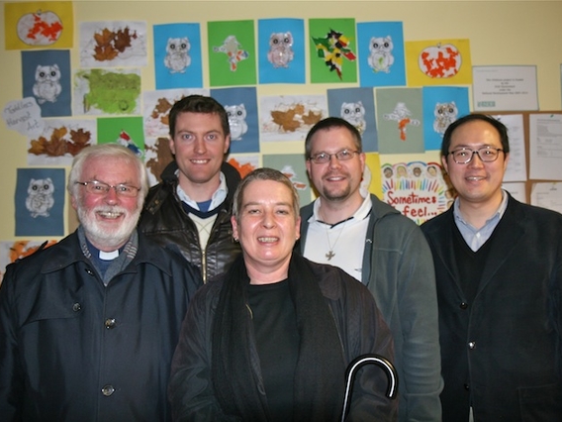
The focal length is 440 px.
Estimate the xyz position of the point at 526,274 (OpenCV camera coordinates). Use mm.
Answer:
(1088, 282, 1929)

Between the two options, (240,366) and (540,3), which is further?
(540,3)

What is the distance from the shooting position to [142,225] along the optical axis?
86.6 inches

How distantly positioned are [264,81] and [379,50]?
2.55 feet

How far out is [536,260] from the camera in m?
1.94

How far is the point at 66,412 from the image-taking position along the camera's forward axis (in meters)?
1.65

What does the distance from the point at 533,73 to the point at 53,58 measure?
3.14 metres

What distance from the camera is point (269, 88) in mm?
2861

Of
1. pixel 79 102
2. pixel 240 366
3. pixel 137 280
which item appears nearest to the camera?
pixel 240 366

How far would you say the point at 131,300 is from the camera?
176cm

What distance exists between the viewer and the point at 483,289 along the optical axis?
193 cm

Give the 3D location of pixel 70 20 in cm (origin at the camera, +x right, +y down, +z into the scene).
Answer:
(-135, -123, 285)

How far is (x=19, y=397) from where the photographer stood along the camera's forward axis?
5.71 feet

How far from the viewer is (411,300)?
6.08 ft

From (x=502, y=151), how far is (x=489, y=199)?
24 centimetres

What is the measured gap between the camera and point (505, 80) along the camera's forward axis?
2.89m

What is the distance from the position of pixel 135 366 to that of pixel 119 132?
1641mm

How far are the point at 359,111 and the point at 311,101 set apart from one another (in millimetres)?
321

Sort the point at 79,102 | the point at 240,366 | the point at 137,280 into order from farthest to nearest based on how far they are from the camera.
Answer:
1. the point at 79,102
2. the point at 137,280
3. the point at 240,366

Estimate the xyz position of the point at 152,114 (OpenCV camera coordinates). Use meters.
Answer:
(-0.82, -0.62, 2.83)

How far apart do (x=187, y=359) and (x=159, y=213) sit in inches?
35.7

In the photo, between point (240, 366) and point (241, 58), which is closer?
point (240, 366)

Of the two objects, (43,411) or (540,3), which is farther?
(540,3)
